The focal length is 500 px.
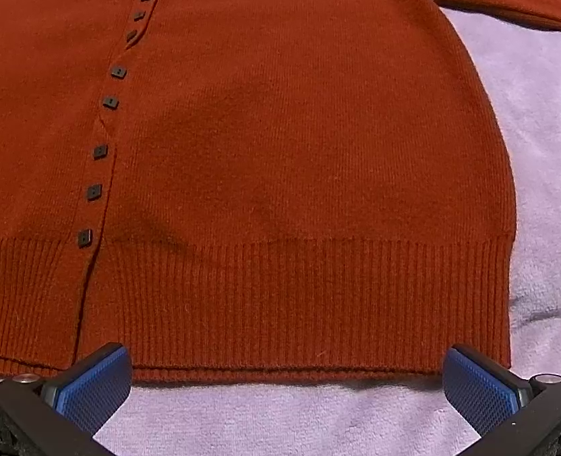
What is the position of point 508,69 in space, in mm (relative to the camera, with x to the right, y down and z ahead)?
(160, -112, 318)

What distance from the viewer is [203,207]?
264mm

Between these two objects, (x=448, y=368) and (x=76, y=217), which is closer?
(x=448, y=368)

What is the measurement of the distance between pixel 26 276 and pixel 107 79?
0.476 feet

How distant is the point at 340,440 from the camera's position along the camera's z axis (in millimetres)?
218

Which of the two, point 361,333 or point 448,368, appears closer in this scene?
point 448,368

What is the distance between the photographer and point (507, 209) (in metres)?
0.242

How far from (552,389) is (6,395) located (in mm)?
103

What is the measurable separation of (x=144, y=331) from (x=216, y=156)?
0.103 metres

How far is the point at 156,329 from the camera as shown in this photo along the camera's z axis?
24.0 cm

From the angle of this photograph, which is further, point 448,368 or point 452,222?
point 452,222

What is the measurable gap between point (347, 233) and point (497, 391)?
0.518 feet

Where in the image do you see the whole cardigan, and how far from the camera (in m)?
(253, 124), 0.288 m

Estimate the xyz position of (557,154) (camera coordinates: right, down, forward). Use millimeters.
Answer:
(169, -45, 272)

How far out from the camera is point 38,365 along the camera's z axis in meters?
0.233

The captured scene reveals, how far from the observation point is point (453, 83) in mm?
296

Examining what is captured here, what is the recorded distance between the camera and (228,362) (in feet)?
0.759

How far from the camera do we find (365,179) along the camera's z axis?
26.5 cm
